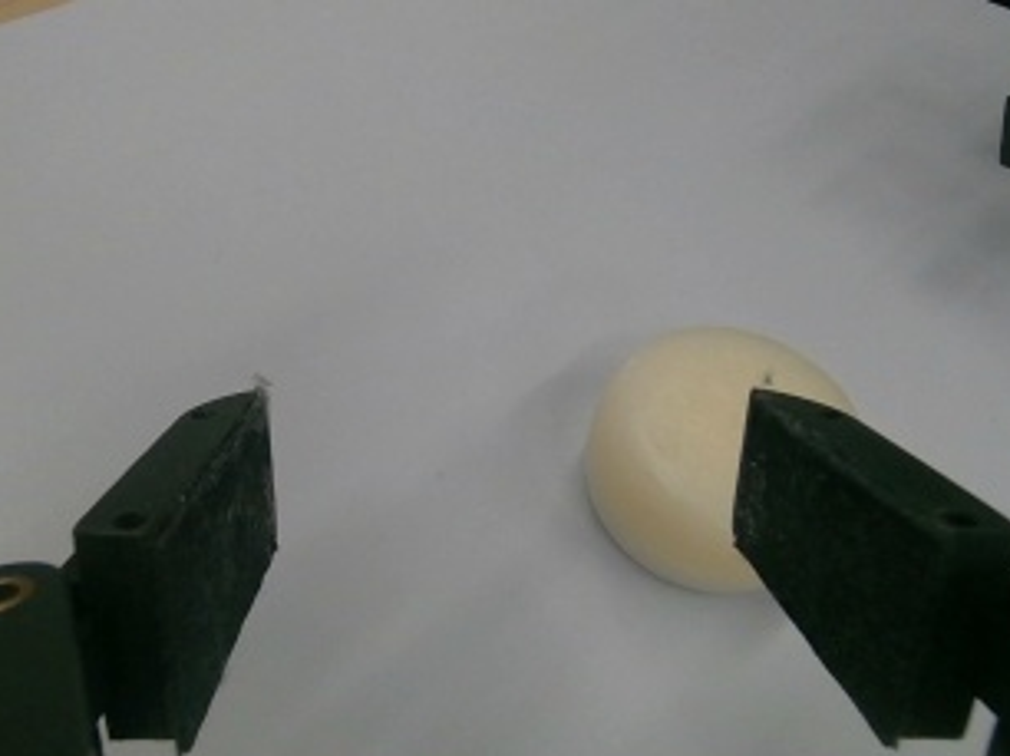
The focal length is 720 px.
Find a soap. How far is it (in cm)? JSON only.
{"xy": [661, 453], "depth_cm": 16.8}
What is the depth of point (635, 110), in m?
0.309
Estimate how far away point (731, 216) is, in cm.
27.1
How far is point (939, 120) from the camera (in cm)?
31.4
